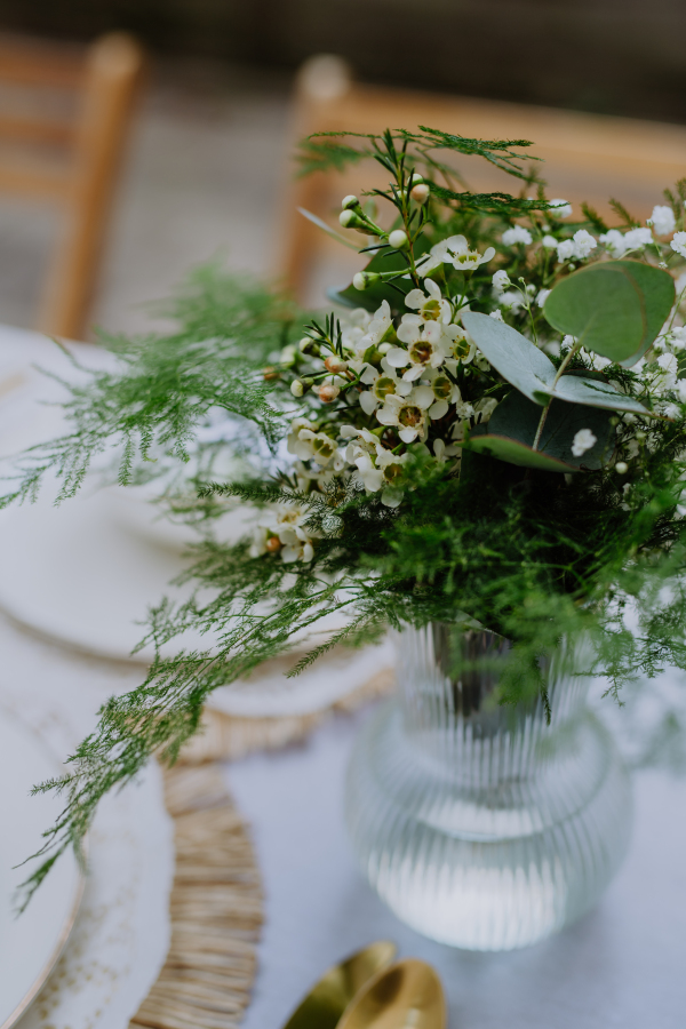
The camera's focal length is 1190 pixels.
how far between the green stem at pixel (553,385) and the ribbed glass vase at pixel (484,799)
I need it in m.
It comes to 0.197 m.

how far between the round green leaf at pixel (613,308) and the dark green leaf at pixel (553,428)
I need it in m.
It comes to 0.052 m.

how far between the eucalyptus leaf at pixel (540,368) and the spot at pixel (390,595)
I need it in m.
It comes to 0.094 m.

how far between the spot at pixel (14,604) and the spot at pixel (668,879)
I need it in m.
It comes to 0.343 m.

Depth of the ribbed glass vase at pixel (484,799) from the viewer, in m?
I'd estimate 0.506 m.

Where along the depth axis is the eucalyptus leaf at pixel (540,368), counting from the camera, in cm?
Roughly 41.0 cm from the viewpoint.

